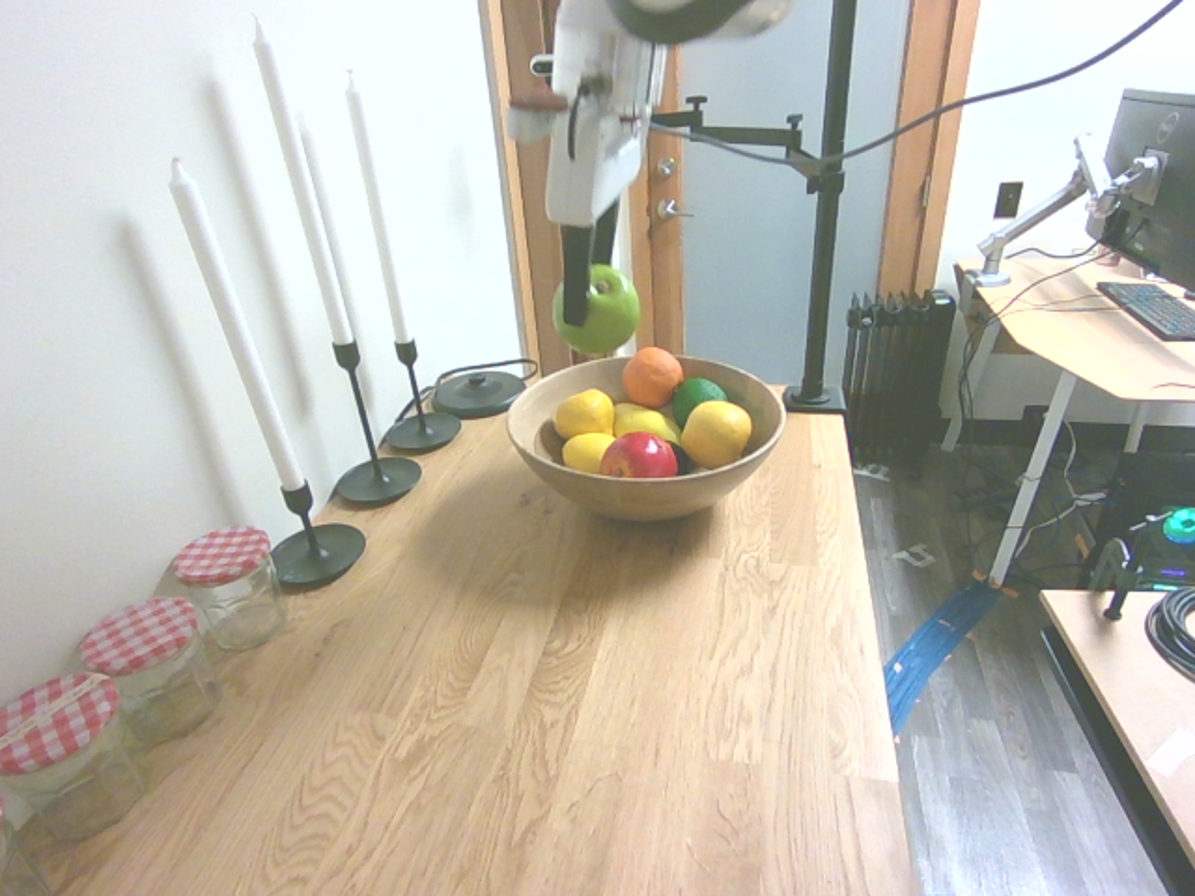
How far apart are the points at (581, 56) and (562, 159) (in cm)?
8.3
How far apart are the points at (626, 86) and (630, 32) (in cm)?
9.3
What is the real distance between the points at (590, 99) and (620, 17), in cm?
8.8
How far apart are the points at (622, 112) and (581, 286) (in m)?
0.139
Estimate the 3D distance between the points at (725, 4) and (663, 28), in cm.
3.8
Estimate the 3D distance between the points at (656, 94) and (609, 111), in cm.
5.2
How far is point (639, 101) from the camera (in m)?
0.560
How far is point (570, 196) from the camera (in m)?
0.537
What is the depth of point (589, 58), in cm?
53.9
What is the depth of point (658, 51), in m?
0.549
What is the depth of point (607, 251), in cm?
68.8
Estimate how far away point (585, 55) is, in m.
0.539
